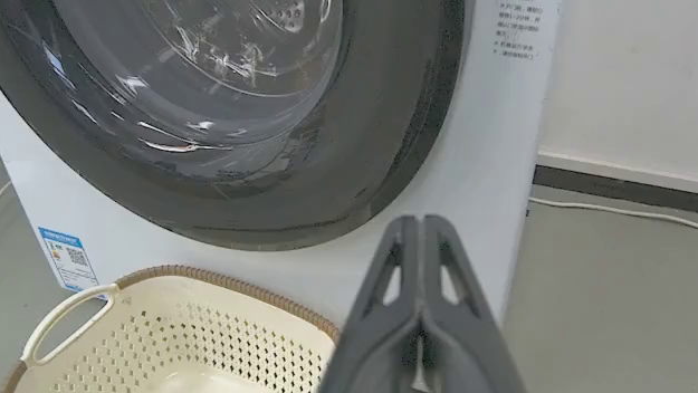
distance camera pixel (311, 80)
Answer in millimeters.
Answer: About 499 mm.
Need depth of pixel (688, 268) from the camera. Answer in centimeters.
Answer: About 83.1 cm.
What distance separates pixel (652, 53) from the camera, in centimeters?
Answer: About 83.0 cm.
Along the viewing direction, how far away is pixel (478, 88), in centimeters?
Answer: About 41.1 cm.
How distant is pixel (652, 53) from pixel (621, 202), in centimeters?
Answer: About 28.2 cm.
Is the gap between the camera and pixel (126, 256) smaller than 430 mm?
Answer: No.
